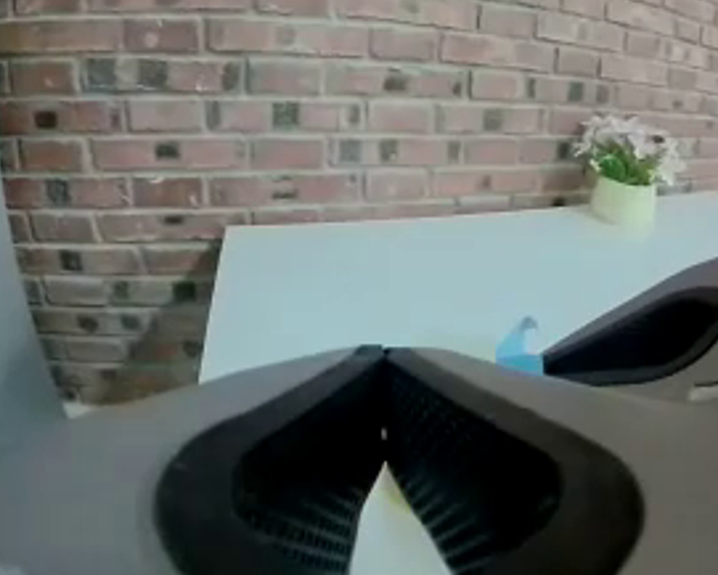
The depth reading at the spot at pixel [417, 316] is 43.3 cm.
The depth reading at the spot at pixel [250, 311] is 41.9 cm.
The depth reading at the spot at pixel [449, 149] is 62.9 cm.
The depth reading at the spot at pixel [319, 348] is 38.1 cm.
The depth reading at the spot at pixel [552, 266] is 53.6 cm.
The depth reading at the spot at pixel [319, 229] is 60.4 cm.
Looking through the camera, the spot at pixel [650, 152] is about 56.7 cm away.
